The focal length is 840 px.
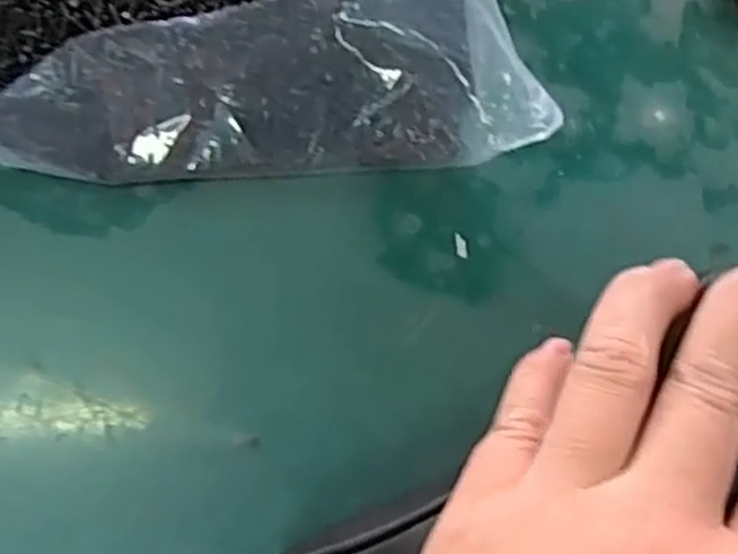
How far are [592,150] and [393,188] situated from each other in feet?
0.241

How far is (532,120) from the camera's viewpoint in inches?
10.82

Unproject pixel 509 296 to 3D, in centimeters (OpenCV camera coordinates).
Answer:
(4.7, 0.5, 29.1)

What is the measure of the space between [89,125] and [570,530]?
0.640ft

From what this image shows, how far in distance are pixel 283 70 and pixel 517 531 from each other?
16.7 centimetres

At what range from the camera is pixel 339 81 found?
0.933 ft

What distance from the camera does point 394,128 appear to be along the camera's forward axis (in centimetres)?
28.8

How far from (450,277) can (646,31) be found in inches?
4.79

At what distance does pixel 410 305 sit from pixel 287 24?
0.348 ft

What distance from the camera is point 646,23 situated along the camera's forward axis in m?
0.312

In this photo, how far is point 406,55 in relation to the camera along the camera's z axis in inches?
11.03

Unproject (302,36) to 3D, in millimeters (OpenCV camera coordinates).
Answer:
(-23, -84, 282)

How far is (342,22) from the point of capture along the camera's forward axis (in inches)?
10.83

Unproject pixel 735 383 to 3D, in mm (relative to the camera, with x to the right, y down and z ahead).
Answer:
(83, 23, 201)

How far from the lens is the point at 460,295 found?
291mm

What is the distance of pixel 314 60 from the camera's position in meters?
0.283

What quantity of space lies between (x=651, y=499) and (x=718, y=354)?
42 millimetres

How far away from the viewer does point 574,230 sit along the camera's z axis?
29.6 centimetres
